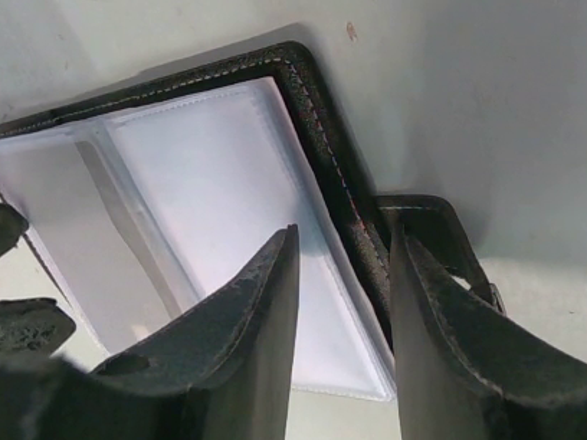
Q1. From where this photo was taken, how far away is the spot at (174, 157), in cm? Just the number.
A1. 16.7

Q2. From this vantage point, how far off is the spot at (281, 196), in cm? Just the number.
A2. 15.3

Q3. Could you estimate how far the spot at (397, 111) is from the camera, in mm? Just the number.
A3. 129

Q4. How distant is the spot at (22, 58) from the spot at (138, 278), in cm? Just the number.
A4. 7.7

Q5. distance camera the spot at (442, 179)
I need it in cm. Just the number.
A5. 13.3

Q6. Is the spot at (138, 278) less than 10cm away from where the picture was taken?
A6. No.

